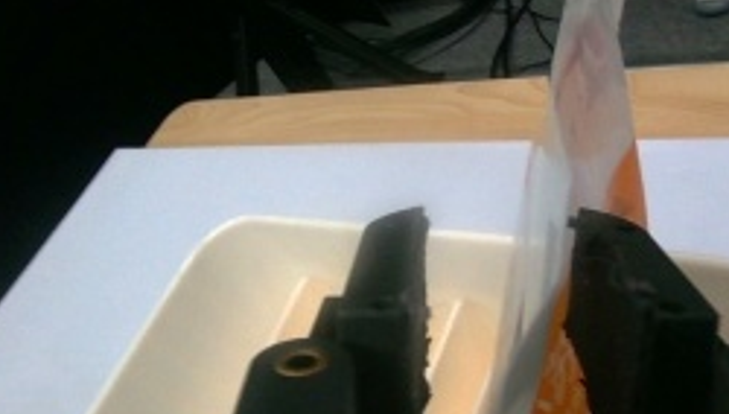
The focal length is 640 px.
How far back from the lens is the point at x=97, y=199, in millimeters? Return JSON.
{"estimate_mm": 569}

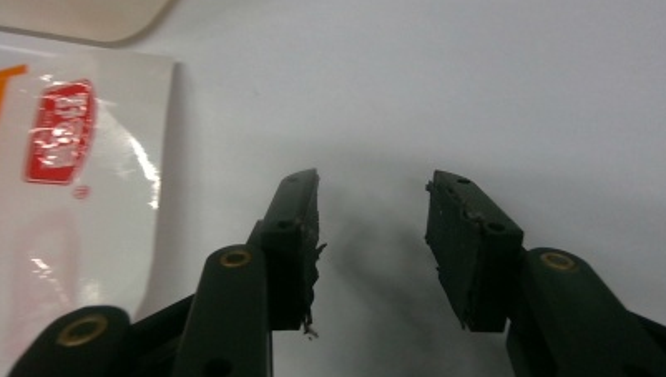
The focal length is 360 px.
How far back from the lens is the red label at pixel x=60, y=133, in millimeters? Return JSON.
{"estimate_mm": 154}

